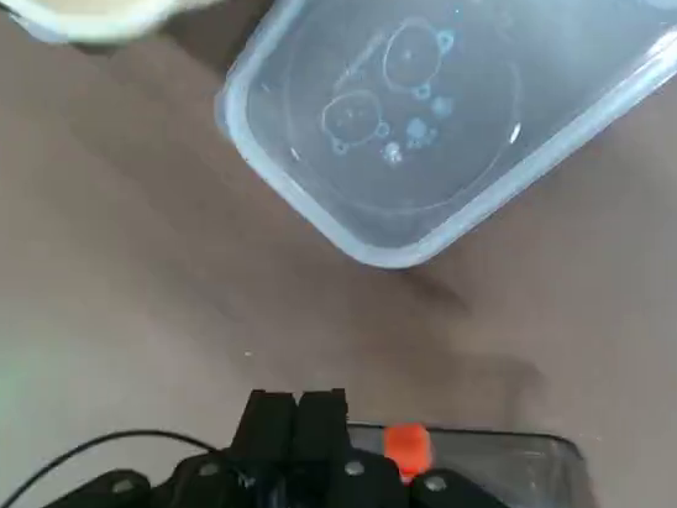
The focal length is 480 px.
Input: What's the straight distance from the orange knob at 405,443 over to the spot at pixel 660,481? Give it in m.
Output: 0.172 m
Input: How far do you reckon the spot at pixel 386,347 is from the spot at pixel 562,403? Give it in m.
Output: 0.092 m
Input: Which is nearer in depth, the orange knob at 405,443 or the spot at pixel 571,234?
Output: the orange knob at 405,443
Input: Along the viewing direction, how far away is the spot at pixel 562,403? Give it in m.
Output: 0.238 m
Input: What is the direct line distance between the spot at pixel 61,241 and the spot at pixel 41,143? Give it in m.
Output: 0.056 m
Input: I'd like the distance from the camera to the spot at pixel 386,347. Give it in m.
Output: 0.246 m
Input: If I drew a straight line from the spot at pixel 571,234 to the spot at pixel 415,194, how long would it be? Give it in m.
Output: 0.065 m
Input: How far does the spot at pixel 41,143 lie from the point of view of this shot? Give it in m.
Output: 0.233 m
